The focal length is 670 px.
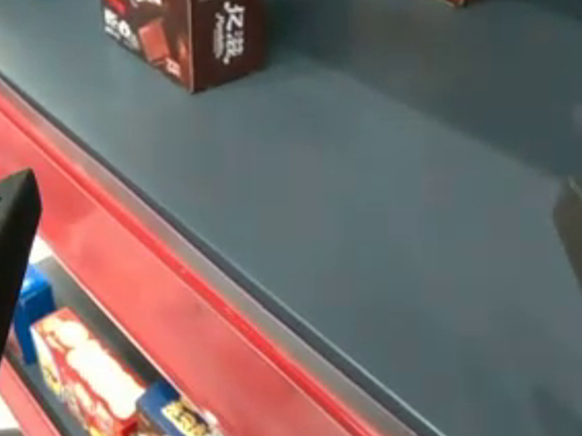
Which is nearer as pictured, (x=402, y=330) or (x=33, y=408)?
(x=402, y=330)

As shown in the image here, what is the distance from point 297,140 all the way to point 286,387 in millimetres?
129

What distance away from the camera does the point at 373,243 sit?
26.0cm

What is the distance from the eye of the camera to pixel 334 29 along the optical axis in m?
0.40

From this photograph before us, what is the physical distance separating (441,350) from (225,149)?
5.23 inches

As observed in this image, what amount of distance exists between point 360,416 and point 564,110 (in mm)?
213

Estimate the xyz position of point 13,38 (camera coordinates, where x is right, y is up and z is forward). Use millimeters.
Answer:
(-156, 102, 374)

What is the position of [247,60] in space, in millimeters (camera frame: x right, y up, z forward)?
(-22, 80, 343)

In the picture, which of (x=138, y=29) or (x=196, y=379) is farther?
(x=138, y=29)

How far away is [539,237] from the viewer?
0.881ft

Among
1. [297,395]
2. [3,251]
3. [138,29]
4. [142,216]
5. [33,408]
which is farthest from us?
[33,408]

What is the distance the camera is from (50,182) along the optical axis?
0.30m

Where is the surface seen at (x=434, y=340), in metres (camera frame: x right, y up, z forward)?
(0.047, -0.040, 0.226)

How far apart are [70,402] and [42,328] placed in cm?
7.7

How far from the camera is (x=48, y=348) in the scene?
0.61 metres

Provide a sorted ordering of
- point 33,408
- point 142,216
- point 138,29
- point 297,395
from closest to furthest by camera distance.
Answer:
point 297,395 → point 142,216 → point 138,29 → point 33,408

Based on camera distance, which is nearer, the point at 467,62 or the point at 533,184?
the point at 533,184

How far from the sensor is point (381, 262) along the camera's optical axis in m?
0.25

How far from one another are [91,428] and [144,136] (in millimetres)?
392

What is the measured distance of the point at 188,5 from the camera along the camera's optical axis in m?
0.30

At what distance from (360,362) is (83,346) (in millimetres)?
425

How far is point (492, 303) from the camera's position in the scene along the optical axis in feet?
0.79

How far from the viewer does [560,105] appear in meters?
0.34
